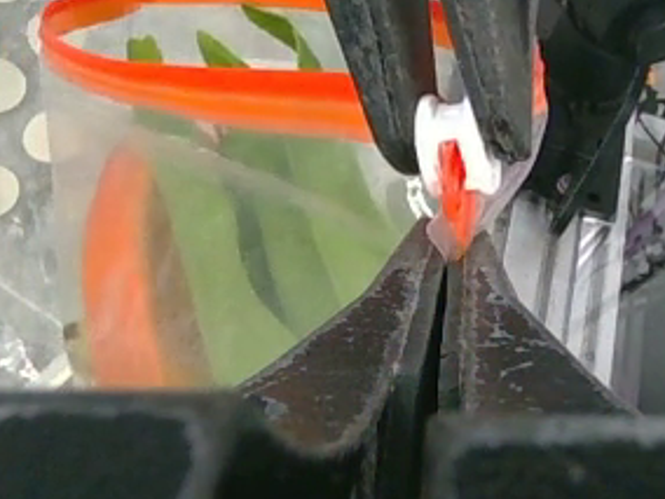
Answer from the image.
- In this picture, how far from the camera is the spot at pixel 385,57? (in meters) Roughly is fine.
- The depth is 0.13 meters.
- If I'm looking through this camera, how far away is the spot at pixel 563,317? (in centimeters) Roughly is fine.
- 50 centimeters from the camera.
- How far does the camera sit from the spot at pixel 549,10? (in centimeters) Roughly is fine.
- 50 centimeters, roughly.
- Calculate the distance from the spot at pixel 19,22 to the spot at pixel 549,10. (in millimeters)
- I'd say 297 millimeters.
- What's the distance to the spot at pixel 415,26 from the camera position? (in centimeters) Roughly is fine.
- Maybe 14 centimeters.
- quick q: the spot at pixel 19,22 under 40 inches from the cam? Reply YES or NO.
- YES
